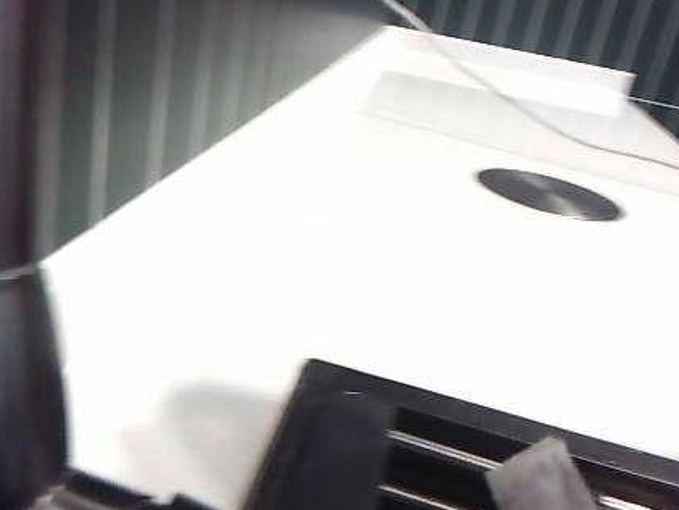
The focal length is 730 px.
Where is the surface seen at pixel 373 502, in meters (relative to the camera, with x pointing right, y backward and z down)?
(0.014, -0.306, 0.103)

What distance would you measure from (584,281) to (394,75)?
2.958 feet

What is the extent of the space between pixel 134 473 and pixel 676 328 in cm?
43.4

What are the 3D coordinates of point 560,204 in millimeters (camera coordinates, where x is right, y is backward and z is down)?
(244, -832, -56)

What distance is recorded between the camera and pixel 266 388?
14.89 inches

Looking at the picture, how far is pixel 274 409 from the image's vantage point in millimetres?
363

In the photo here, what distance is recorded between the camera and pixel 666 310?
602 millimetres

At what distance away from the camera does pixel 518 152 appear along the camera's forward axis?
1.038 metres

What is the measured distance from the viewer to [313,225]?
2.028 ft

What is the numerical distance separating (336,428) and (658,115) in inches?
68.42

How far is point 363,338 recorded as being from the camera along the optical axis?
1.487 feet

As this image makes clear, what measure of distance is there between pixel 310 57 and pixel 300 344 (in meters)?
0.533

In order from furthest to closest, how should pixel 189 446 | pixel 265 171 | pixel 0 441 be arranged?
pixel 265 171
pixel 189 446
pixel 0 441

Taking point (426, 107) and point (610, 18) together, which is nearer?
point (426, 107)

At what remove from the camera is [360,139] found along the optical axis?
0.928 meters

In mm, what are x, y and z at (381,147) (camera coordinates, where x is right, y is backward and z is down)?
(52, -914, -133)

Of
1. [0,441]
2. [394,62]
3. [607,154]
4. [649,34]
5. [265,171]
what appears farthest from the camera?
[649,34]

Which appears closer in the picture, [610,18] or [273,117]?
[273,117]

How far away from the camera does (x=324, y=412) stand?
14.01 inches

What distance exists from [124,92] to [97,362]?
0.140m

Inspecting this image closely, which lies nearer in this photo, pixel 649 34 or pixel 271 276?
pixel 271 276

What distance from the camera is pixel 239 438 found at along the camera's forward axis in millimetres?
336

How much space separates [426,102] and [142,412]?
3.319ft
